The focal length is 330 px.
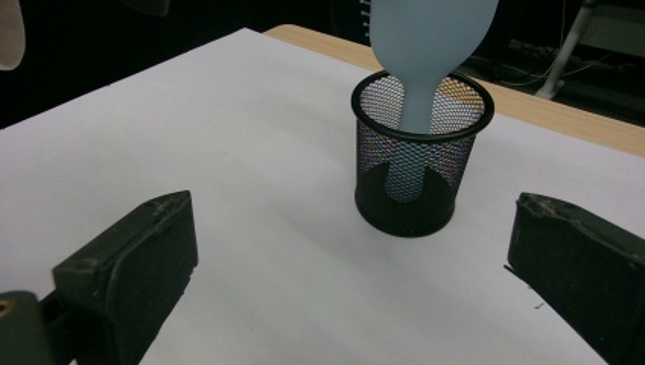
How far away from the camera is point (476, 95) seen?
0.220 m

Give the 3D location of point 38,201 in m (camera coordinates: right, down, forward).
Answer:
(-0.264, 0.018, 0.306)

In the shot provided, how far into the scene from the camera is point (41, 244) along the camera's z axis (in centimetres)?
27.0

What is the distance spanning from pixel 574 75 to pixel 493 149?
1744mm

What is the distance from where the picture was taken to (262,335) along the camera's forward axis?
0.688 feet

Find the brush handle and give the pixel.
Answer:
(414, 128)

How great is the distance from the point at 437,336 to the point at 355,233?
92 millimetres

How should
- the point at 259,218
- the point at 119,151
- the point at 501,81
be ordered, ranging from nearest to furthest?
the point at 259,218, the point at 119,151, the point at 501,81

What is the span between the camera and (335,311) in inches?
8.59

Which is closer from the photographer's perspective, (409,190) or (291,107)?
(409,190)

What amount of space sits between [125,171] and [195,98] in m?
0.137

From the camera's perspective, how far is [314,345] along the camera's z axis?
0.203m

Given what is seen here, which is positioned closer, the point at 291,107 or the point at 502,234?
the point at 502,234

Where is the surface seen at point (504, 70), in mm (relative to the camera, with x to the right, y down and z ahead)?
(921, -562, 1658)

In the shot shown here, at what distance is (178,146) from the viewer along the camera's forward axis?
0.352 metres

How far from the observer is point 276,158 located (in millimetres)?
328

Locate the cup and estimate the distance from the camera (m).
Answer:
[422, 189], 0.222 m

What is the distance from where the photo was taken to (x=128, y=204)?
0.297 meters

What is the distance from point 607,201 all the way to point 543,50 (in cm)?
177.1
